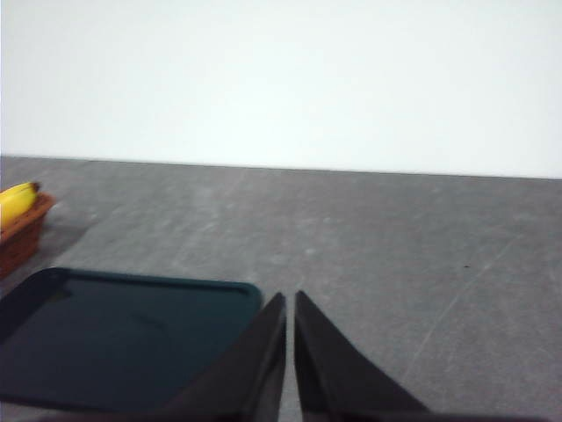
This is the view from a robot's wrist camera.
**What's the depth of point (141,206) in this frame?**
about 24.5 inches

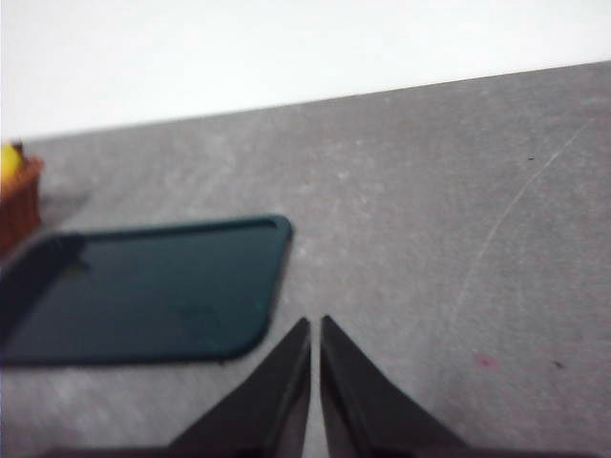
**What's the depth of point (131,119) in this frame?**
about 29.9 inches

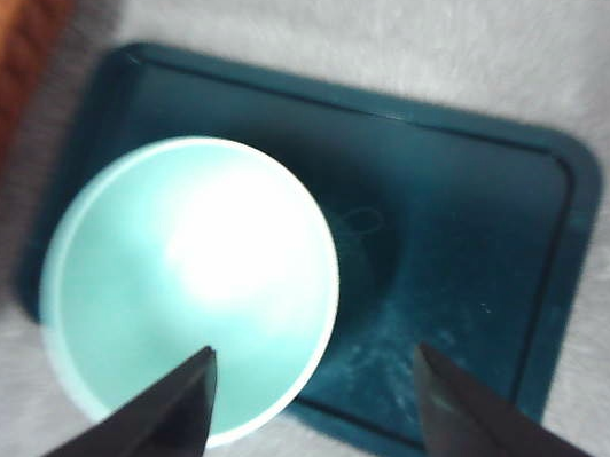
**What's the depth of point (166,245) in this frame?**
about 10.2 inches

